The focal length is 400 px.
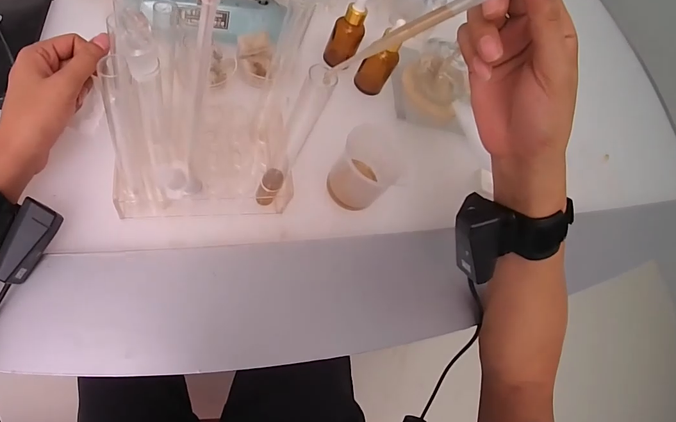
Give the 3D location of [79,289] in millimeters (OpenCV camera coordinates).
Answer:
(-200, 65, 258)

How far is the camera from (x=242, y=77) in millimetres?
369

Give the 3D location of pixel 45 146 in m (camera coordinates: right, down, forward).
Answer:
(-0.223, -0.052, 0.242)

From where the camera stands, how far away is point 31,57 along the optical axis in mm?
230

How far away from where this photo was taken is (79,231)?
271 millimetres

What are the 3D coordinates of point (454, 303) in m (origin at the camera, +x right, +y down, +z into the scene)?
(0.122, 0.092, 0.385)

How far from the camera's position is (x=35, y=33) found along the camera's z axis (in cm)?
31.9

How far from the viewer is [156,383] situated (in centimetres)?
50.8

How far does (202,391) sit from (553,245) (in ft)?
1.764

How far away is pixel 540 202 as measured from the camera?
259 mm

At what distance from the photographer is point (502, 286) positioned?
12.69 inches

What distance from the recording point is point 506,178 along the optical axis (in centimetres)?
27.0

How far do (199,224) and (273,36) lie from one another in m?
0.227

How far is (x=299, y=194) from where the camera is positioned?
0.350 metres

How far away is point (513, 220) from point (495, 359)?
0.160 metres
